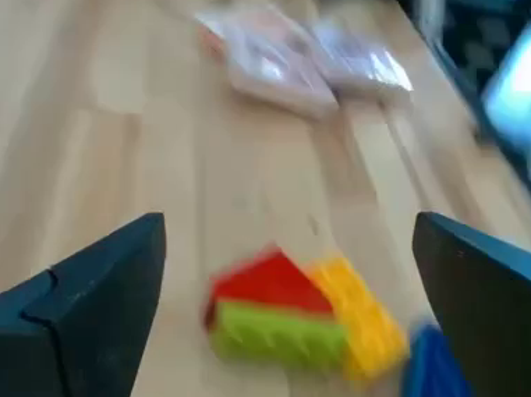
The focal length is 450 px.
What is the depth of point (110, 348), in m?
0.075
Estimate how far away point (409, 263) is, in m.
0.301
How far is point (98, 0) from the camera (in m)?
0.449
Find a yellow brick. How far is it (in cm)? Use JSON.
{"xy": [379, 346], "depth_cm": 22.9}
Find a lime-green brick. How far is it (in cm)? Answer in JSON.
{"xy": [258, 332], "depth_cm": 21.4}
